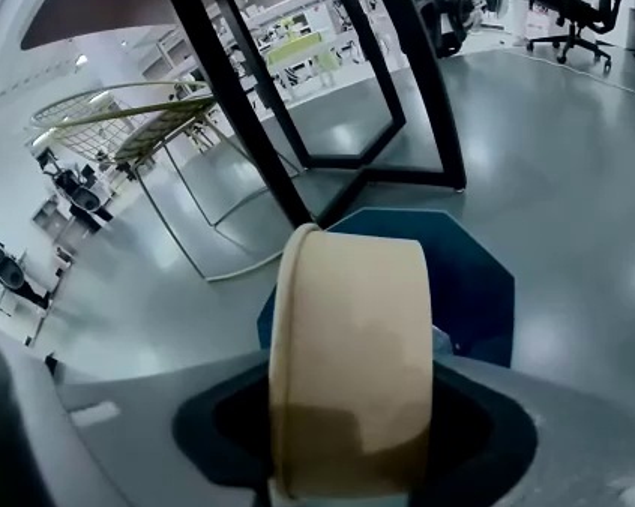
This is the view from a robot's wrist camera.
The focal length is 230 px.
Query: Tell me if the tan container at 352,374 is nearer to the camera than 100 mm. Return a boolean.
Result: True
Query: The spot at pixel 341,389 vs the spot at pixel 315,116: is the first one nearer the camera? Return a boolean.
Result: True
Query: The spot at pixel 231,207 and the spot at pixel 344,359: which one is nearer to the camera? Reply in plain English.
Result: It's the spot at pixel 344,359.
